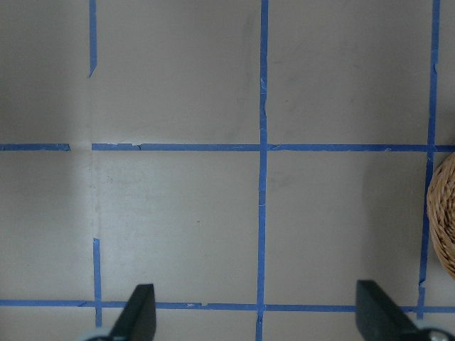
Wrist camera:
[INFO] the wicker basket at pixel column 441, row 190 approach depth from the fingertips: 246 millimeters
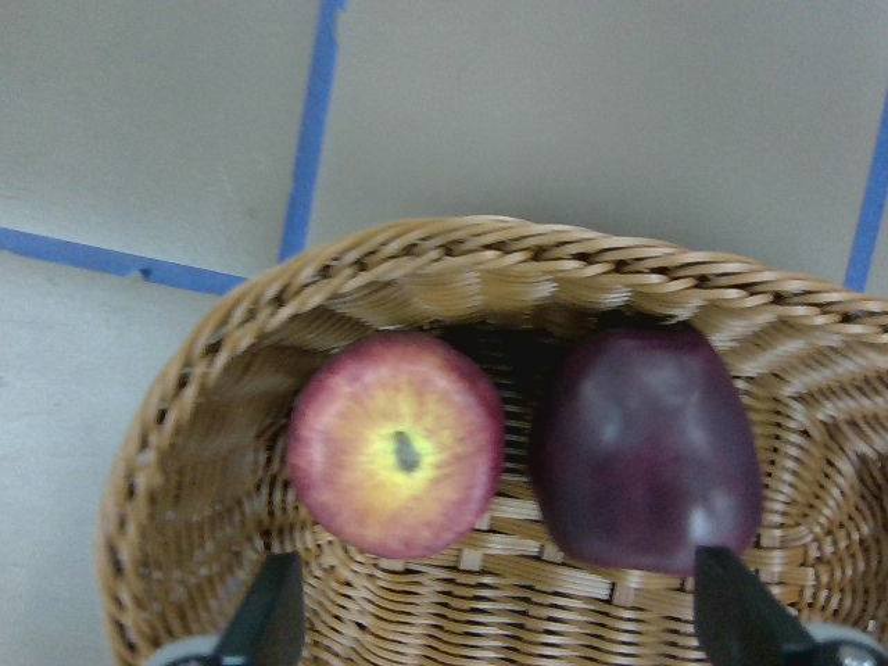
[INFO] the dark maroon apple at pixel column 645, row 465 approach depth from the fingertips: 35 millimeters
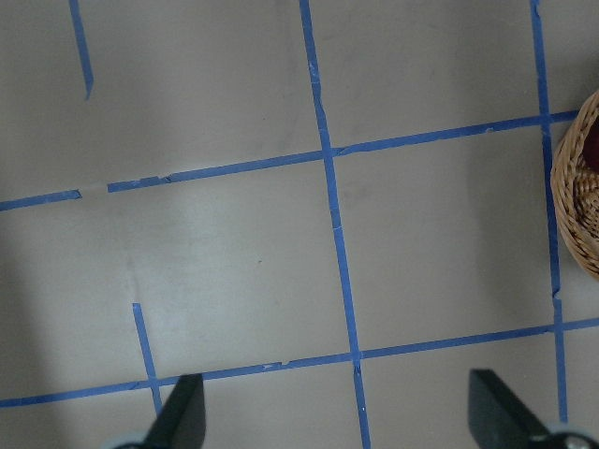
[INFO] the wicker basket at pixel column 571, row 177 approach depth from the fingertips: 254 millimeters
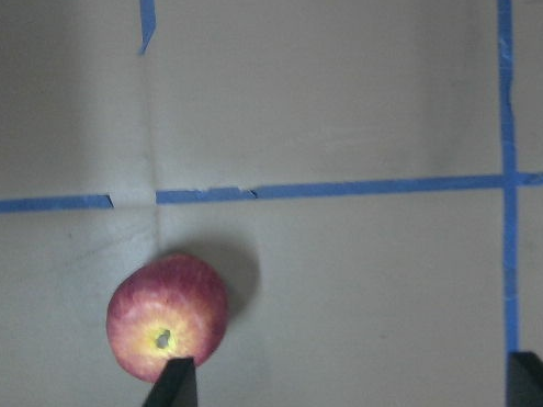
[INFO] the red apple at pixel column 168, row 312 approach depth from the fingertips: 142 millimeters
